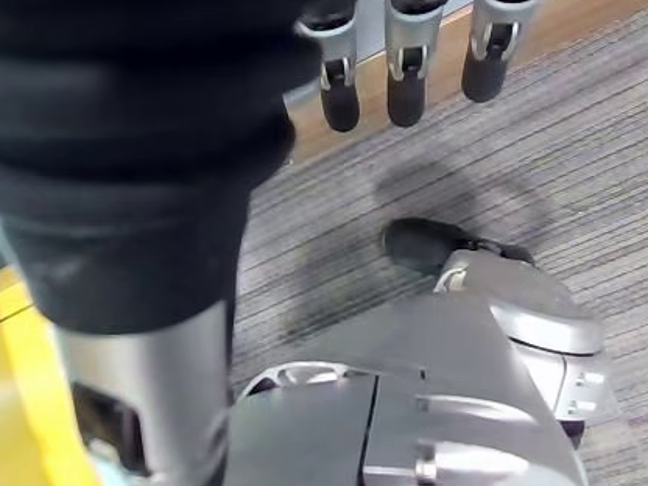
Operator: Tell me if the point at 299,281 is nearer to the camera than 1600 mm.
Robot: yes
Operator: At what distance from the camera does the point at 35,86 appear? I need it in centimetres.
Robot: Around 6.2 cm.
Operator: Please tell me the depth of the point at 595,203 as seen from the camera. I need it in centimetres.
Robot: It's roughly 65.9 cm from the lens.
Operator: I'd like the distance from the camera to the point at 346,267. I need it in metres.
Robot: 0.741 m, roughly.
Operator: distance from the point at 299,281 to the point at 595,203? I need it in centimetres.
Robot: Around 42.5 cm, point to point.
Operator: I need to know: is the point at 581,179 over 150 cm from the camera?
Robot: no
